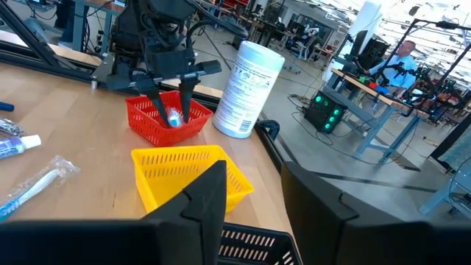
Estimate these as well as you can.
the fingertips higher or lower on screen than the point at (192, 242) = higher
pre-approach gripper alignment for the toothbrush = left by 25 cm and down by 11 cm
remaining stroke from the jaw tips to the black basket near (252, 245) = 14 cm
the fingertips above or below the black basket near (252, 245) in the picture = above
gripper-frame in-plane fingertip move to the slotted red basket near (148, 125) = left by 17 cm and down by 9 cm
